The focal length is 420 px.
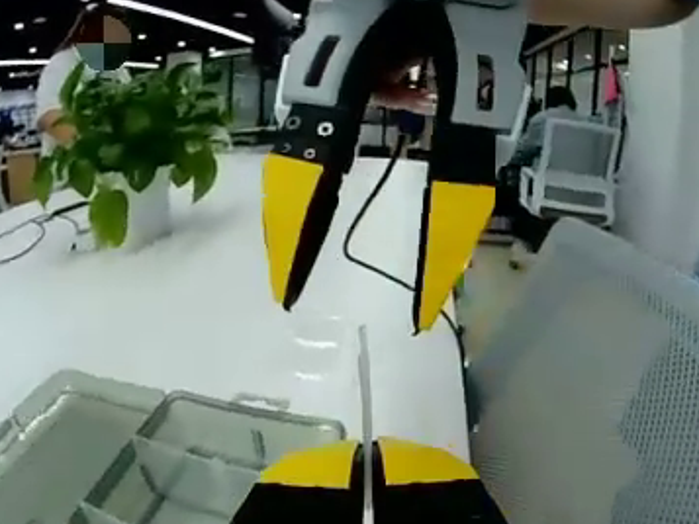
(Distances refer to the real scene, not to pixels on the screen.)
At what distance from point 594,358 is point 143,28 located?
5.868m

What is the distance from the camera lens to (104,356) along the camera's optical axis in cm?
33.4

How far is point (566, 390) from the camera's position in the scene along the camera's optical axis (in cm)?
22.8

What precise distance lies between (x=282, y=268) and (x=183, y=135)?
21.73 inches

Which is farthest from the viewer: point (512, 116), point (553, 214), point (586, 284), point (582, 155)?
point (553, 214)

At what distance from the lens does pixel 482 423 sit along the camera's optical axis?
0.292 m

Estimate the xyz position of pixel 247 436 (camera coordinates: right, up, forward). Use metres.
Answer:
(-0.063, -0.108, 0.233)

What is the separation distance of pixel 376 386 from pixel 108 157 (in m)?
0.505

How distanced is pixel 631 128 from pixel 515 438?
2.685 m

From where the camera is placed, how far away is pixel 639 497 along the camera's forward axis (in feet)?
0.483

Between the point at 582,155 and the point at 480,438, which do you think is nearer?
the point at 480,438

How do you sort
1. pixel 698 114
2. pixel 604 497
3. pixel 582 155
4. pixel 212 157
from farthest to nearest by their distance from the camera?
1. pixel 582 155
2. pixel 698 114
3. pixel 212 157
4. pixel 604 497

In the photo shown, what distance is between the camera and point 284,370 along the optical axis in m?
0.341

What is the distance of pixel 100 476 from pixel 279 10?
7.544 feet

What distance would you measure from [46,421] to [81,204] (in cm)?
83.9

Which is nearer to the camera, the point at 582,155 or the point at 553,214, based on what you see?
the point at 582,155

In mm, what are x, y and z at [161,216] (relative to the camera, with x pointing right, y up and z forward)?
(-326, 79, 661)

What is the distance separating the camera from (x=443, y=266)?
12.0cm

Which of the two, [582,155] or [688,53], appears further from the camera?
[582,155]

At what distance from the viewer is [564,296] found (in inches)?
10.35

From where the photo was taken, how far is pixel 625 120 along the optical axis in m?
2.185

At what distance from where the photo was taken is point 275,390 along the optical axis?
1.039ft

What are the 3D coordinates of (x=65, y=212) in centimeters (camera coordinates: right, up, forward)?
(-68.1, 11.6, 81.4)
